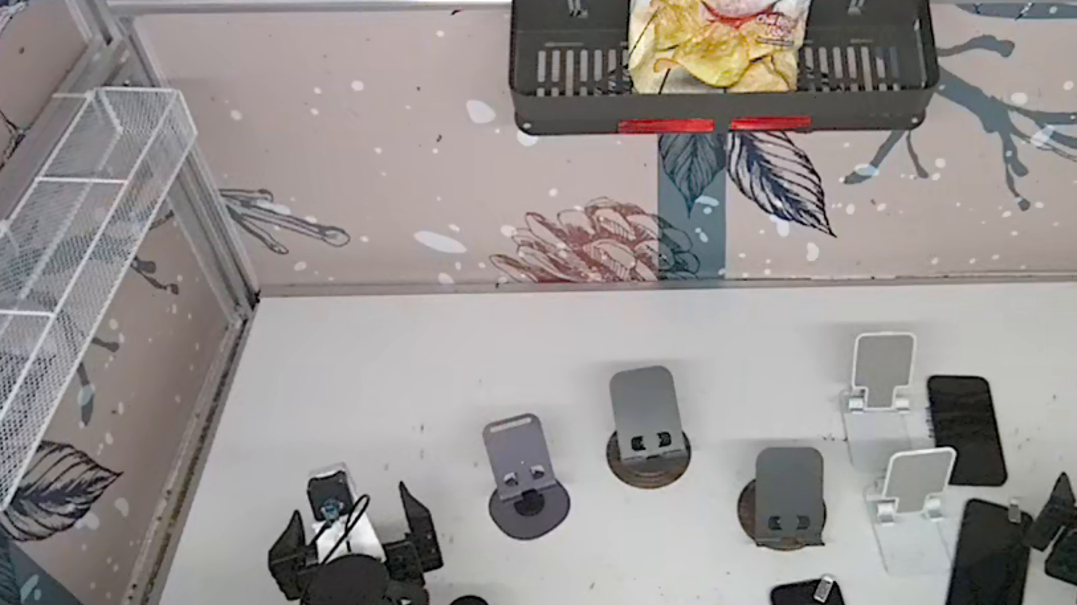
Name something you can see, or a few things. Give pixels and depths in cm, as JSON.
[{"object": "grey round phone stand", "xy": [529, 502], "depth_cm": 102.4}, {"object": "black phone with teal edge", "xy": [979, 600], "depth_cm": 95.0}]
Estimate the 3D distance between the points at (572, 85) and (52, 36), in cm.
51.4
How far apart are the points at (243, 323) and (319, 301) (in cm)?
11.5
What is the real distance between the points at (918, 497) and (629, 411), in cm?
30.8
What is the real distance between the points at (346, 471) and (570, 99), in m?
0.418
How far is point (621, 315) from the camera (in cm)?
125.0
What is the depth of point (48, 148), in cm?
85.3
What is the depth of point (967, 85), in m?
1.074
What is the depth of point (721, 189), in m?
1.185
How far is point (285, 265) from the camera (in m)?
1.248
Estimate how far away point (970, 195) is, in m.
1.193
